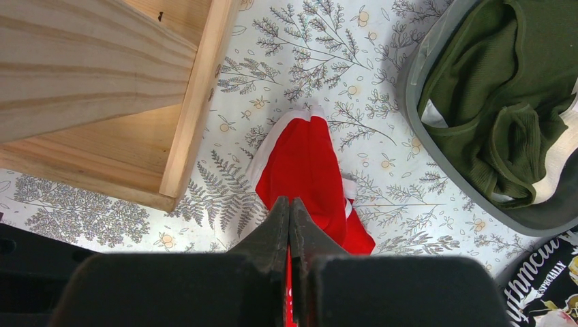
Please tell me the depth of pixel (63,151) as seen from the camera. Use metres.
0.266 metres

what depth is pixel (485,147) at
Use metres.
0.282 metres

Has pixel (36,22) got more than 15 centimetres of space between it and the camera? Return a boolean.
false

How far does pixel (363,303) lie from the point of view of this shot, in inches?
1.2 inches

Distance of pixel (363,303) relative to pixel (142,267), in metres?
0.024 metres

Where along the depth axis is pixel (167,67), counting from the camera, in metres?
0.173 metres

